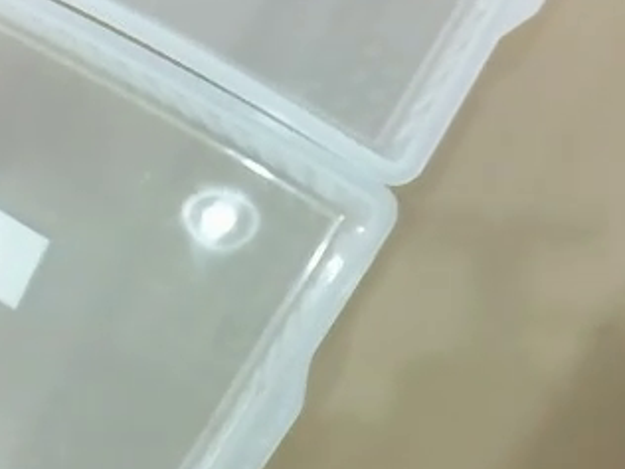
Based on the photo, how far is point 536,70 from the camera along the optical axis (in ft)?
0.92

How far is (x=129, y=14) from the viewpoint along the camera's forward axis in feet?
0.71

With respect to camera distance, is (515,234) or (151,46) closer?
(151,46)

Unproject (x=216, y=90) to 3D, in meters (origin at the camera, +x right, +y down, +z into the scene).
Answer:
(-0.028, -0.043, 0.210)

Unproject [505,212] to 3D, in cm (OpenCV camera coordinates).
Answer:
(7.8, -1.0, 28.3)

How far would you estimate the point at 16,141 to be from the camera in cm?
28.9

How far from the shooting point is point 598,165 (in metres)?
0.28

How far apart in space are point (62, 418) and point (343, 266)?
6.12 inches

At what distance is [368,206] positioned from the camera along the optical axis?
0.21 metres

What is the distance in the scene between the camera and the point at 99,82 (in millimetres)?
285

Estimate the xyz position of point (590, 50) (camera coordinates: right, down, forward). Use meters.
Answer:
(0.116, -0.079, 0.280)

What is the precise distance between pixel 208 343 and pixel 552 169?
0.515ft

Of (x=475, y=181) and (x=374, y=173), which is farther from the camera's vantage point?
(x=475, y=181)

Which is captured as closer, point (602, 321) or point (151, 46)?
point (151, 46)

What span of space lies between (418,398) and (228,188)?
11.4 centimetres

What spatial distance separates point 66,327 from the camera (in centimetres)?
28.9

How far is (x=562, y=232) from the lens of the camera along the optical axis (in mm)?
281

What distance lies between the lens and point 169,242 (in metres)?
0.28

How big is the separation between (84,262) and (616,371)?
227 mm

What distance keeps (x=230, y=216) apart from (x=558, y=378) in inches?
5.90

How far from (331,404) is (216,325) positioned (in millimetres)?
57
